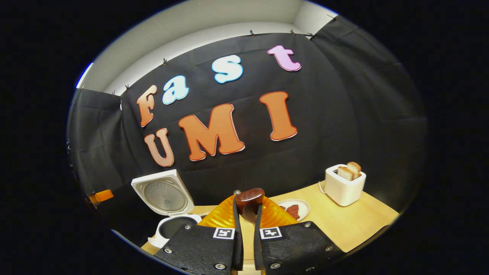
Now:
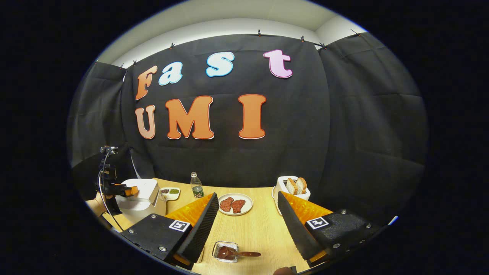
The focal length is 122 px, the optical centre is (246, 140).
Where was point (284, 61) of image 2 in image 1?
[289, 55]
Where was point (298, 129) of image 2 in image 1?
[326, 118]
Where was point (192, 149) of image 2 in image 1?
[222, 166]
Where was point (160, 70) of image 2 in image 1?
[160, 88]
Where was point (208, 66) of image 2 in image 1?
[215, 73]
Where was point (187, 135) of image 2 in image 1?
[212, 152]
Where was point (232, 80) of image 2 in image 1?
[246, 82]
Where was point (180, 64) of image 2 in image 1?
[182, 77]
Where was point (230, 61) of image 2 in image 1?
[238, 63]
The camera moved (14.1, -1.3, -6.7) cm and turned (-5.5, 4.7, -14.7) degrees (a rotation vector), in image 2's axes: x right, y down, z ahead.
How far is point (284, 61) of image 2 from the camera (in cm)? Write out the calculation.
Same point in image 1: (289, 55)
Lens distortion: too large to triangulate
Estimated depth: about 63.6 cm
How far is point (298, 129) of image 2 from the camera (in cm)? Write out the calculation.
Same point in image 1: (326, 118)
Lens distortion: too large to triangulate
Estimated depth: about 71.9 cm
